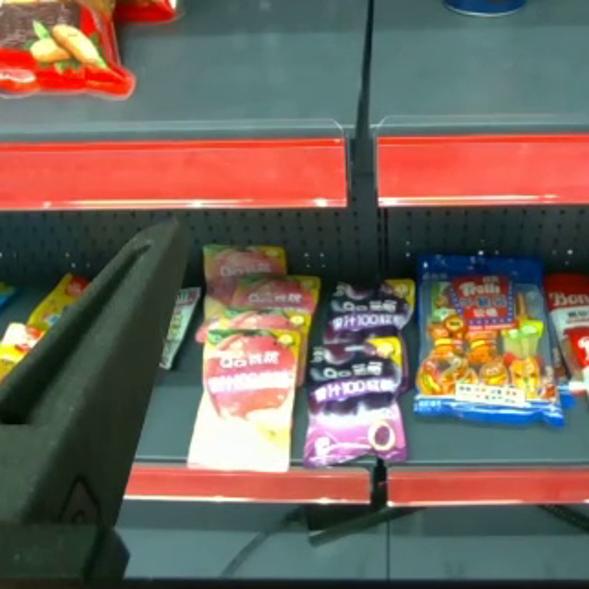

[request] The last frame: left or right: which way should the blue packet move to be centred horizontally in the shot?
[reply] left
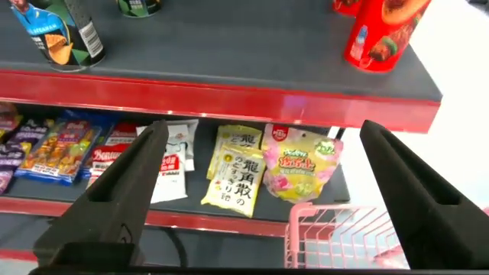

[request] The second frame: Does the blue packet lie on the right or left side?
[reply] left
